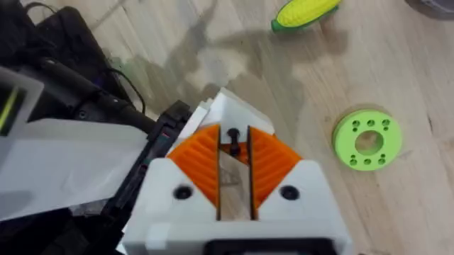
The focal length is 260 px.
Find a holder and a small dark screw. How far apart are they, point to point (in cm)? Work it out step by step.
Holder: at (343, 144), depth ≈ 36.3 cm
Small dark screw: at (233, 136), depth ≈ 20.2 cm
Difference in the image plane ≈ 15.7 cm
Depth difference = 36.3 - 20.2 = 16.1 cm
Straight-line distance = √(difference in the image plane² + depth difference²) = √(15.7² + 16.1²) = 22.5 cm
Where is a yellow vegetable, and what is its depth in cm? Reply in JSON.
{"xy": [305, 14], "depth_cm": 30.7}
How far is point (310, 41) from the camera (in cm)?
34.5
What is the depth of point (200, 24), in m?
0.350
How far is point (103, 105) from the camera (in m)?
0.206
